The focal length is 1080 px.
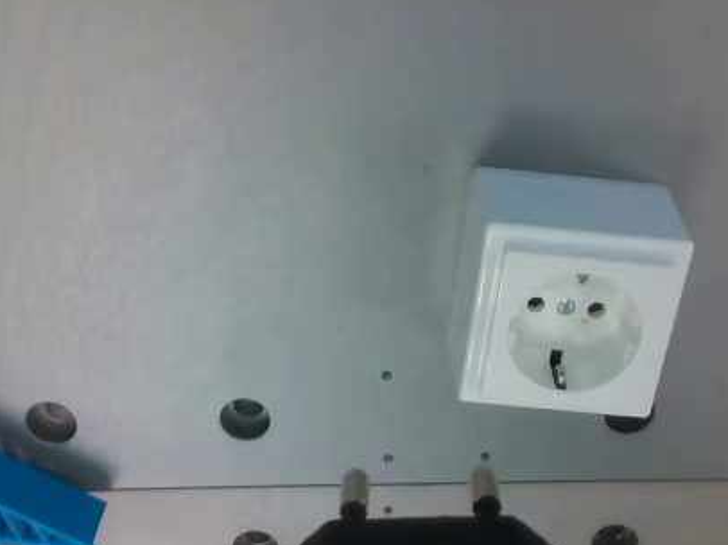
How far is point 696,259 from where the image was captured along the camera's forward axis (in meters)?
0.37

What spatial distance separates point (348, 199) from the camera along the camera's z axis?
359 mm

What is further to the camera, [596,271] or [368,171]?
[368,171]

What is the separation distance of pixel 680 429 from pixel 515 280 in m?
0.12

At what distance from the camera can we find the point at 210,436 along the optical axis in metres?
0.40

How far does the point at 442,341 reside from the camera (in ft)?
1.25

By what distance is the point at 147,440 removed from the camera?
15.80 inches

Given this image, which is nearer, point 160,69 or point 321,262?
point 160,69

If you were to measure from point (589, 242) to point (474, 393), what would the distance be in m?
0.06

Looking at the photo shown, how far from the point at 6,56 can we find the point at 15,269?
2.83 inches

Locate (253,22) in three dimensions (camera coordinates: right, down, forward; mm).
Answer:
(-33, -75, 335)

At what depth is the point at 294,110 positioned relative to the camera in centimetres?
34.7

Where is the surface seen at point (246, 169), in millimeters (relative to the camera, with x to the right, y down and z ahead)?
(-37, -33, 355)

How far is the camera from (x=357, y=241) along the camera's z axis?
1.200 ft

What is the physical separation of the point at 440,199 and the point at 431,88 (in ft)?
0.12

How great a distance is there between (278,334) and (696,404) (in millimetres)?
153

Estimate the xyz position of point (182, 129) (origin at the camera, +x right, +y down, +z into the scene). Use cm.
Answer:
(-5.7, -4.5, 35.0)

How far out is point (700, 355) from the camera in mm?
383

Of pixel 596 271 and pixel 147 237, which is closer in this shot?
pixel 596 271

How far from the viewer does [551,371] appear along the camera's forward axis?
342 millimetres

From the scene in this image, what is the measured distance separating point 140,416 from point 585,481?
16.7 centimetres

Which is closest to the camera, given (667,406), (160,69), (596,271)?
(596,271)

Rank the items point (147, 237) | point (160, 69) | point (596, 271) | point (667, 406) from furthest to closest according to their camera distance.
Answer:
point (667, 406)
point (147, 237)
point (160, 69)
point (596, 271)
